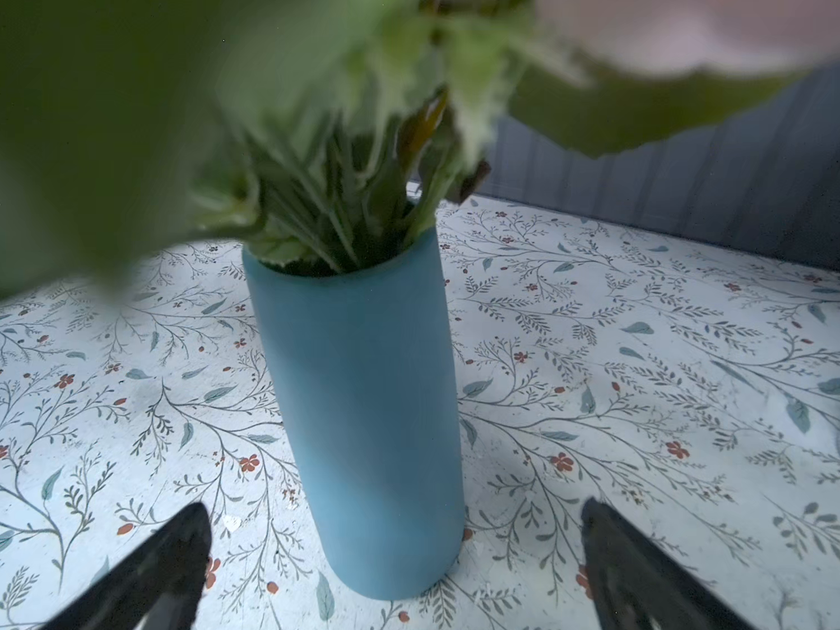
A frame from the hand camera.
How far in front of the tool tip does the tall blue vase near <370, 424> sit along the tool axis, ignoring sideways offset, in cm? 6 centimeters
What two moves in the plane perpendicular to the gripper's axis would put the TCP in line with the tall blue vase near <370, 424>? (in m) 0.01 meters to the left, 0.02 meters down
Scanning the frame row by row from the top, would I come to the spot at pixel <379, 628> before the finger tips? no
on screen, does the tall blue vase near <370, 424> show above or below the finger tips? above
